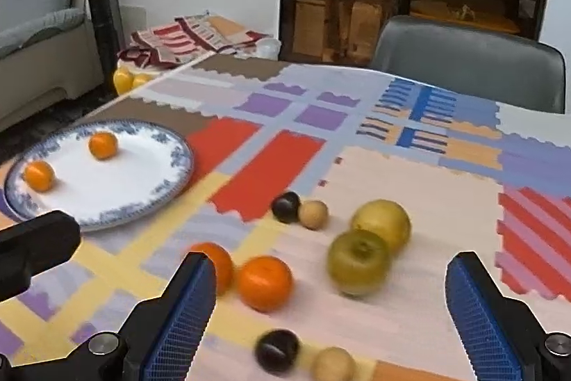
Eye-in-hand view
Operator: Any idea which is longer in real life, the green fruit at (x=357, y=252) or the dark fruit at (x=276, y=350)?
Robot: The green fruit.
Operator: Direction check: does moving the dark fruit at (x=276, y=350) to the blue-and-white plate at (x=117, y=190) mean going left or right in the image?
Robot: Left.
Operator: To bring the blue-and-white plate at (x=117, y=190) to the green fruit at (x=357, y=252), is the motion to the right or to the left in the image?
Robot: Right.
